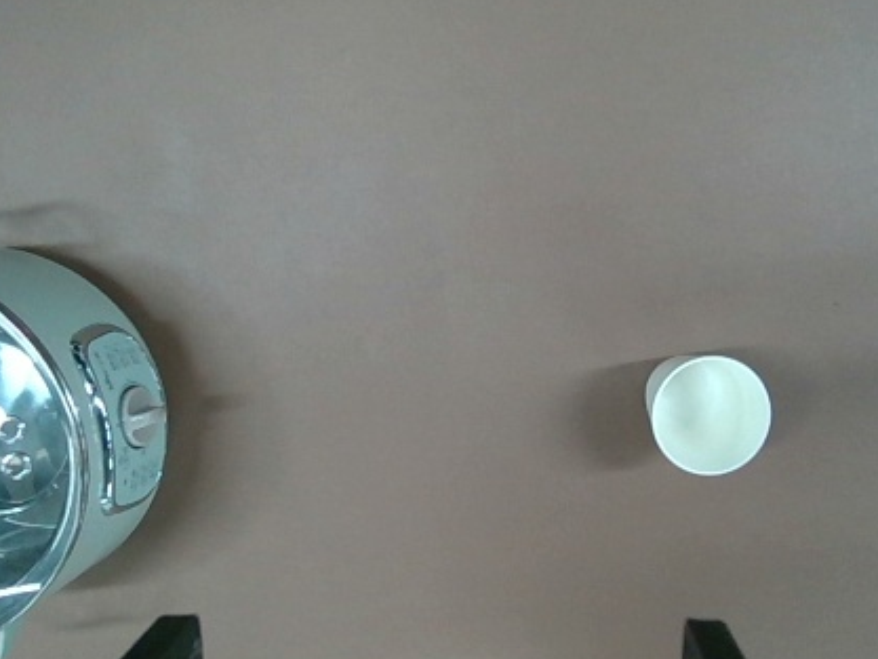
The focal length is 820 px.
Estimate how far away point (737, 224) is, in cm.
58.6
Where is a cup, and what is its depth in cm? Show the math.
Position in the image: (708, 403)
Opposite edges: (649, 415), (769, 415)
Apparent span = 769 - 649 = 120 px
True span ≈ 7.8 cm
Depth = focal length * true span / apparent span = 820 * 7.8 / 120 = 53.3 cm
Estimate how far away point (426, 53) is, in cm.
57.3
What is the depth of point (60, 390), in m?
0.475
